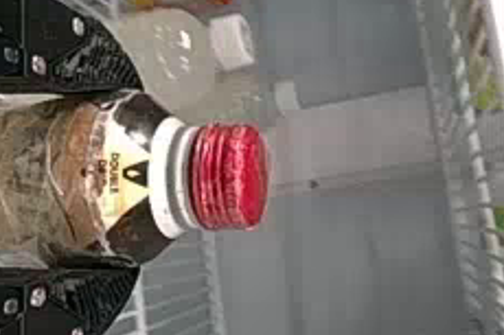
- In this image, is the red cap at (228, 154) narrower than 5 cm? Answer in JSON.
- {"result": true}
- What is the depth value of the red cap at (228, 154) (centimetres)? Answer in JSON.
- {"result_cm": 15.6}
